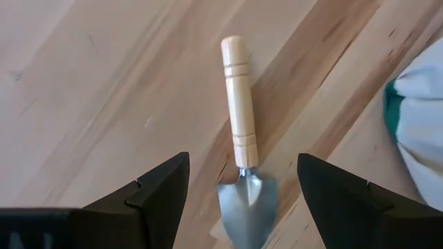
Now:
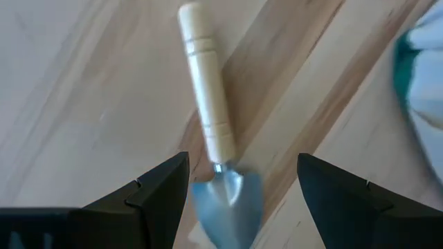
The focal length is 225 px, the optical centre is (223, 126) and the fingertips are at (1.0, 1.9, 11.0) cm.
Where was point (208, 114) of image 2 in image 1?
[237, 126]
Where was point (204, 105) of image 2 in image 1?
[235, 119]
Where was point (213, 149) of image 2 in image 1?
[240, 157]
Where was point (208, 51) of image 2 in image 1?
[242, 75]
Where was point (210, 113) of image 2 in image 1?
[239, 125]
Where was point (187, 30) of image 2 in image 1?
[227, 57]
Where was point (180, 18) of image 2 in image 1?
[222, 47]
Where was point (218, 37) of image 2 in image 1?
[250, 63]
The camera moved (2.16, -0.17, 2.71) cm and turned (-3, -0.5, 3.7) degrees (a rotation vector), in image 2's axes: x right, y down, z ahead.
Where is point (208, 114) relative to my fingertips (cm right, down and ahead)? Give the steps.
Match in image 1: (237, 126)
Lens distortion: small
With the camera's turn undone = (237, 126) rotated by (3, 0.5, -3.7) degrees = (239, 113)
Parallax in x = 239 - 208 = 31 px
Pixels from centre = 239 - 223 = 16 px
Depth = (focal length · move right - pixels from centre · move ahead) / parallax = (225 · 2.16 - 16 · 2.71) / 31 = (486 - 43.36) / 31 = 442.64 / 31 = 14.3 cm
Right of the camera = (x - centre x) · depth / focal length = (208 - 223) · 14.3 / 225 = -1.0 cm
Down from the camera = (y - centre y) · depth / focal length = (114 - 126) · 14.3 / 225 = -0.8 cm
Offset = (right, down, depth) - fingertips = (-1.0, -0.8, 14.3) - (1.0, 1.9, 11.0) = (-2.0, -2.7, 3.3) cm
If I closed now, would that point be between the fingertips? no
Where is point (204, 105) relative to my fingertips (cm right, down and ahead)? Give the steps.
Match in image 1: (235, 119)
Lens distortion: small
With the camera's turn undone = (235, 119) rotated by (3, 0.5, -3.7) degrees = (236, 106)
Parallax in x = 236 - 204 = 32 px
Pixels from centre = 236 - 223 = 13 px
Depth = (focal length · move right - pixels from centre · move ahead) / parallax = (225 · 2.16 - 13 · 2.71) / 32 = (486 - 35.23) / 32 = 450.77 / 32 = 14.1 cm
Right of the camera = (x - centre x) · depth / focal length = (204 - 223) · 14.1 / 225 = -1.2 cm
Down from the camera = (y - centre y) · depth / focal length = (105 - 126) · 14.1 / 225 = -1.3 cm
Offset = (right, down, depth) - fingertips = (-1.2, -1.3, 14.1) - (1.0, 1.9, 11.0) = (-2.2, -3.2, 3.1) cm
If I closed now, would that point be between the fingertips? no
